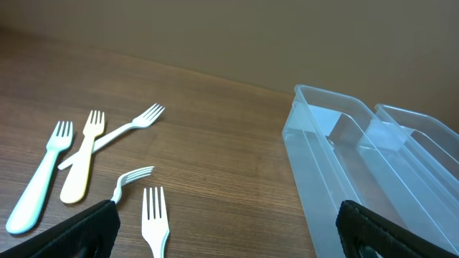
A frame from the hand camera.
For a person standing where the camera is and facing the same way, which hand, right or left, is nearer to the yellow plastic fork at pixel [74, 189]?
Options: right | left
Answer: left
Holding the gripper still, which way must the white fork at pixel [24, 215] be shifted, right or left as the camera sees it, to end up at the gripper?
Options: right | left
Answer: right
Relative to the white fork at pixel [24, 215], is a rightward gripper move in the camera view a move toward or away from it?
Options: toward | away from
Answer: away from
